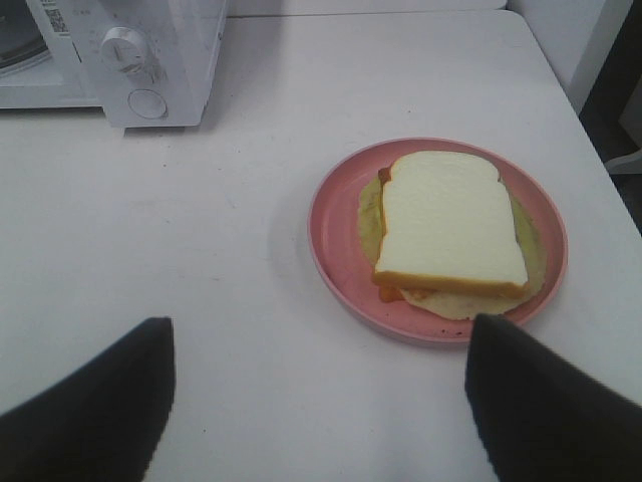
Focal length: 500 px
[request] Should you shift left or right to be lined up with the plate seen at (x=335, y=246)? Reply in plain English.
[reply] Relative to the end effector, the plate seen at (x=335, y=246) falls on the right.
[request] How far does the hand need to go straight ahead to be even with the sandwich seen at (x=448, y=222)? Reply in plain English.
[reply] The remaining forward travel before the fingers are even with the sandwich seen at (x=448, y=222) is 25.6 centimeters.
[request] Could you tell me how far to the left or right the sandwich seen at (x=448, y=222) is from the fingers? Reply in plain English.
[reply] Seen from the wrist camera, the sandwich seen at (x=448, y=222) is offset from the fingertips by 10.3 centimeters right.
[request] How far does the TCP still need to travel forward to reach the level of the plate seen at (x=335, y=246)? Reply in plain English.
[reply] The approach-axis offset between the TCP and the plate seen at (x=335, y=246) is 28.8 centimeters.
